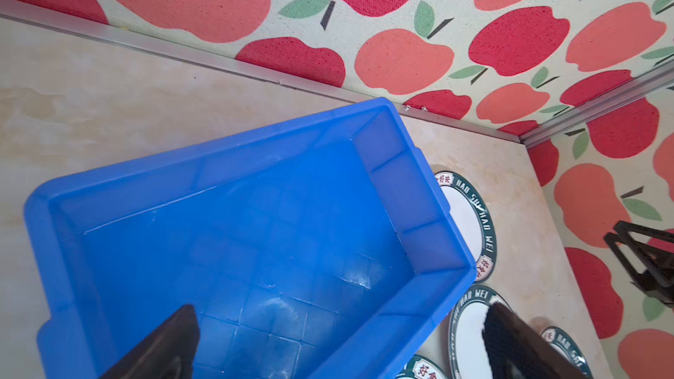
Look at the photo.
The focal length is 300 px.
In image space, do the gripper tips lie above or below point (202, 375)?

above

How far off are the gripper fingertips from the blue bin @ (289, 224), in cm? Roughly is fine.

about 27 cm

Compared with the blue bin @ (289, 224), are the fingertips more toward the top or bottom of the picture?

bottom

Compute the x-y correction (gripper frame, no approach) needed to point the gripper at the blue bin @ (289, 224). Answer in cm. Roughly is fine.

left 6 cm, then down 15 cm

